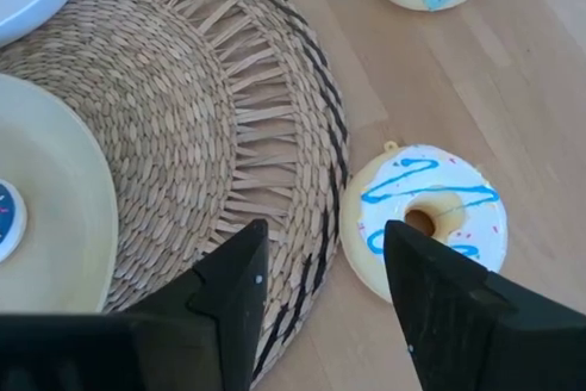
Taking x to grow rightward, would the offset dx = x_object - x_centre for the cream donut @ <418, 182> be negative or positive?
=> positive
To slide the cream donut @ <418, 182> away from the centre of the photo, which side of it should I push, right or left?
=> left
